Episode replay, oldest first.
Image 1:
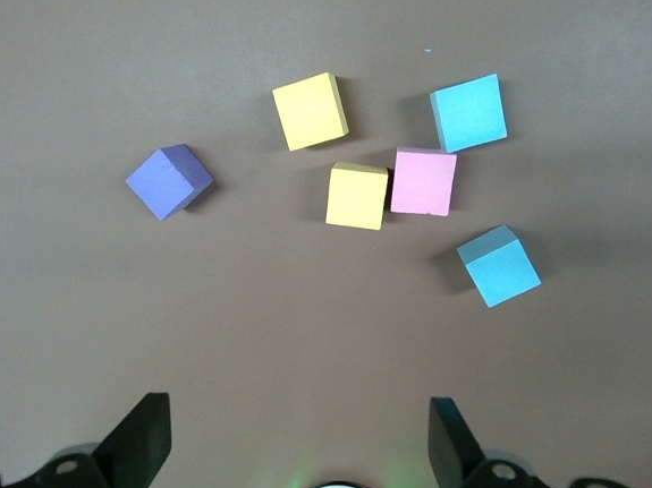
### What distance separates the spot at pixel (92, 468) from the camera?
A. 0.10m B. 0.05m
A

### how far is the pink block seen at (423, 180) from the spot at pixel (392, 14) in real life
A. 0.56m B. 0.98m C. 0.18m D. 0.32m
C

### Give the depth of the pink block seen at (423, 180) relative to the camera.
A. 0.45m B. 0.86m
A

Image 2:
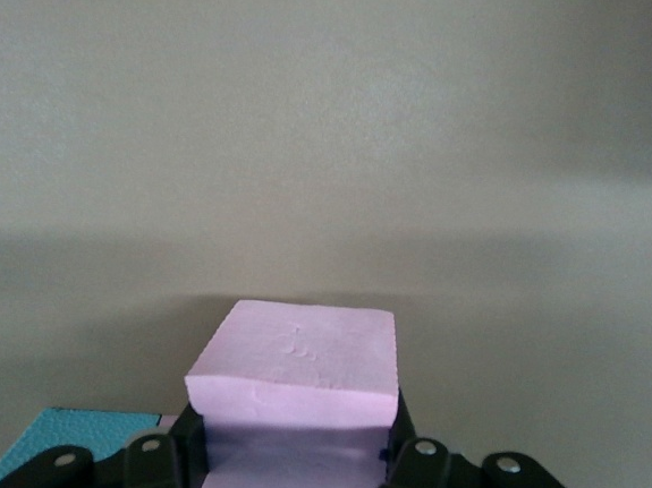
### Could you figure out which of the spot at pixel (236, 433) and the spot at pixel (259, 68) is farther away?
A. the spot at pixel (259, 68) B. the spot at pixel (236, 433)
A

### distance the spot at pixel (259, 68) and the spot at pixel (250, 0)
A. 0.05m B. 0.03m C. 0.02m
B

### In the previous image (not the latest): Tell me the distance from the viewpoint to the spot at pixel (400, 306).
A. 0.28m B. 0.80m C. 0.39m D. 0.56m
D

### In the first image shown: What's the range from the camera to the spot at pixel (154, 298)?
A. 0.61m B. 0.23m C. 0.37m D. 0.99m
A

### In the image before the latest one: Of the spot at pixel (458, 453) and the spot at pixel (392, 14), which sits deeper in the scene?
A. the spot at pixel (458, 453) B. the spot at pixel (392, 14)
B

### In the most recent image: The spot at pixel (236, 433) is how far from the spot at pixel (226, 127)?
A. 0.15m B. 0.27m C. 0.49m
A

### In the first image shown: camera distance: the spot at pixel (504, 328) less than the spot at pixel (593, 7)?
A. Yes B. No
B

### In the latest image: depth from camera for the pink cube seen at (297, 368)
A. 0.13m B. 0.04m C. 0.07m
A

